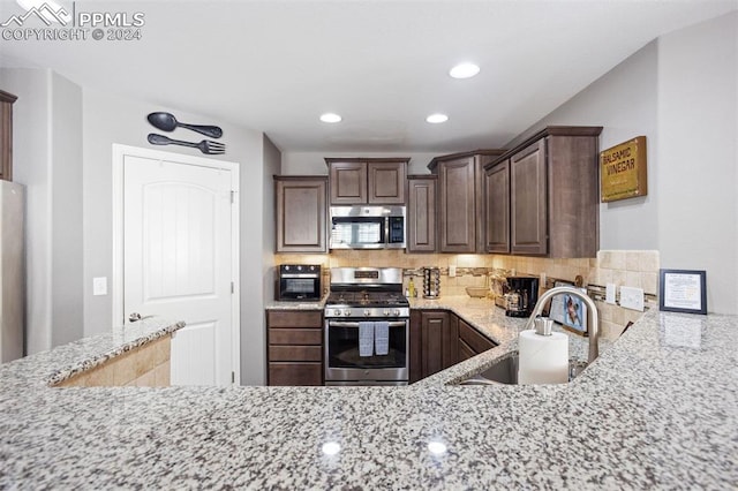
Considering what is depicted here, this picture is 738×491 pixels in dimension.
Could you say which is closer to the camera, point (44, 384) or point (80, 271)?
point (44, 384)

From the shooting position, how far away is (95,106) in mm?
2227

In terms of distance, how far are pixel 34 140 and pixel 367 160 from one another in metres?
2.36

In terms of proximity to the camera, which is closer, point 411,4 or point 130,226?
point 411,4

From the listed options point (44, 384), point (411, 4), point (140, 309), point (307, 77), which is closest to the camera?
point (44, 384)

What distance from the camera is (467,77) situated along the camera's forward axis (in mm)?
2049

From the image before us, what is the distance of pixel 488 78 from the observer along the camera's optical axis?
6.79 feet

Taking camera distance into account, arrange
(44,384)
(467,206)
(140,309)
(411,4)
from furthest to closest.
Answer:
(467,206), (140,309), (411,4), (44,384)

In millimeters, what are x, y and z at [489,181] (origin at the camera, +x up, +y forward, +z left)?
(565, 3033, -1063)

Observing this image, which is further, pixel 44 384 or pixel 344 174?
pixel 344 174

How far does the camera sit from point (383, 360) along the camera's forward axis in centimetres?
307

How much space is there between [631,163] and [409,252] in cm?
207

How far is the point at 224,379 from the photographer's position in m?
2.87

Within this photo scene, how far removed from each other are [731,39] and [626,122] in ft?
1.50

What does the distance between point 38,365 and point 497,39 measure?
2.11m

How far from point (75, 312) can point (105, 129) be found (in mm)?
1198

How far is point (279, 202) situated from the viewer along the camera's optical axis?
11.2 feet

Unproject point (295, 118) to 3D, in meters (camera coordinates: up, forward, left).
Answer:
(1.01, 2.71, 0.58)

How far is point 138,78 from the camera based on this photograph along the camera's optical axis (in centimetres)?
208

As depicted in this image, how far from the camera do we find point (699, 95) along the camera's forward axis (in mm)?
1545

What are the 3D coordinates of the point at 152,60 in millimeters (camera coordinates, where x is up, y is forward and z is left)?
(1011, 1878, 1181)

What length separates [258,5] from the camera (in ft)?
4.74

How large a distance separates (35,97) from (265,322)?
2.14 meters
